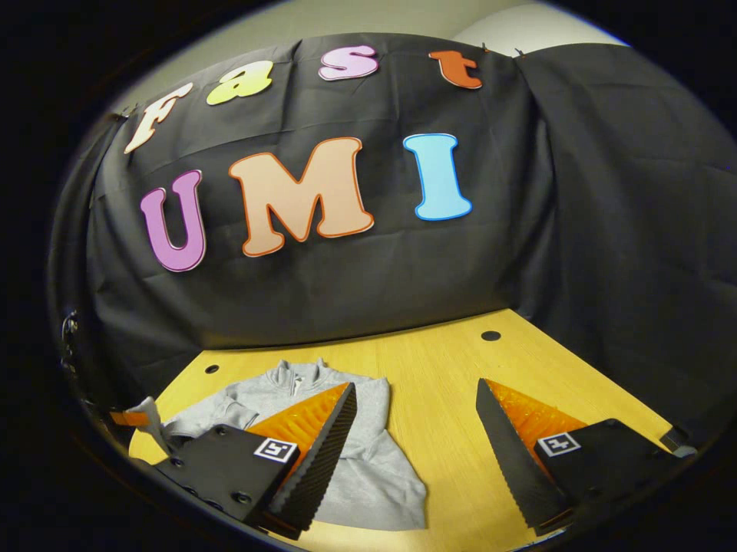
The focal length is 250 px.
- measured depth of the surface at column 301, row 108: 57.0 centimetres
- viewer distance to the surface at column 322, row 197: 63.3 centimetres
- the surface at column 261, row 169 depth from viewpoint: 58.6 centimetres
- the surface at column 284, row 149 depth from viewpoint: 58.9 centimetres
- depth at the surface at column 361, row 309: 68.5 centimetres
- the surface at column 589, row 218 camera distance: 60.3 centimetres
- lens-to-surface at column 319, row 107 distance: 58.0 centimetres
